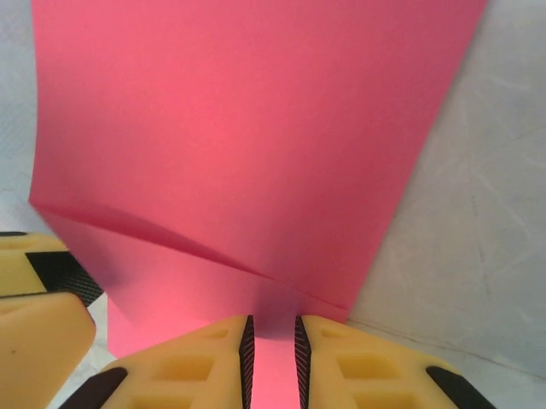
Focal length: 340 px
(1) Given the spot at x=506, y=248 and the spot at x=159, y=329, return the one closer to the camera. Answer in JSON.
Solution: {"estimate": "spot at x=506, y=248"}
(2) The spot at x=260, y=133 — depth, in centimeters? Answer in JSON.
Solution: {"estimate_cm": 8.1}
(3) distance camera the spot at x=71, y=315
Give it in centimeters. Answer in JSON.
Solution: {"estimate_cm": 8.3}
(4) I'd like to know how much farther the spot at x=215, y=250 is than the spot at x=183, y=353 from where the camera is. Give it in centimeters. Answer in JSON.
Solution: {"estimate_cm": 2.7}
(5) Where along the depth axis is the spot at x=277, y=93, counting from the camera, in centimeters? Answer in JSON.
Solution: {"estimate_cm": 7.6}
